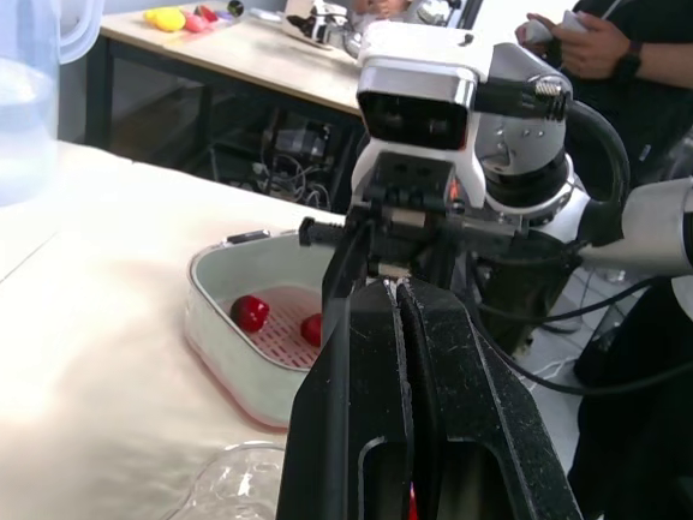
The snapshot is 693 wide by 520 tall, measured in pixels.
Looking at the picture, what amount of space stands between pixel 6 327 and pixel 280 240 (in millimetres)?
215

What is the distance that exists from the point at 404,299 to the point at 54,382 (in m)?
0.326

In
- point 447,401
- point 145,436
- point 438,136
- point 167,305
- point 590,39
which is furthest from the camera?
point 590,39

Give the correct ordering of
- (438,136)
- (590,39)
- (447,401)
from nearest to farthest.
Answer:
(447,401)
(438,136)
(590,39)

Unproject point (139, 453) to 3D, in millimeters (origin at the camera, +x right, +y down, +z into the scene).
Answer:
(-129, 120, 295)

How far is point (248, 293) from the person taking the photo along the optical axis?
16.54 inches

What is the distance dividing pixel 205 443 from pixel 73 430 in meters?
0.081

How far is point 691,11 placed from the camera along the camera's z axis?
84.9 cm

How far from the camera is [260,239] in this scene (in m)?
0.401

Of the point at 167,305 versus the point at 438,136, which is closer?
the point at 438,136

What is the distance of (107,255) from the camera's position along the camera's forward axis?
444 mm

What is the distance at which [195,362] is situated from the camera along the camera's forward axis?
364 millimetres

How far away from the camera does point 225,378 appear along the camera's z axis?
0.329 meters

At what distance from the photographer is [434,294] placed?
0.080m

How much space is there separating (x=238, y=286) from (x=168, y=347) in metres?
0.076

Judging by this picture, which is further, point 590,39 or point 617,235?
point 590,39

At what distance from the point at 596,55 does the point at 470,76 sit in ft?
2.881

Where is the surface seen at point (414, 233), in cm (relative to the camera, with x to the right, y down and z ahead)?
(2.9, -1.1, 20.3)

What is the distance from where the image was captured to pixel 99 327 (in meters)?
0.369

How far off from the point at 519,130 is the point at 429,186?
0.107 metres

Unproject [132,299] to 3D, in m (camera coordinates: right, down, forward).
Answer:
(-0.181, 0.033, 0.402)

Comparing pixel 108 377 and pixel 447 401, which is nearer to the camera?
pixel 447 401

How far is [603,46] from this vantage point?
2.833 feet
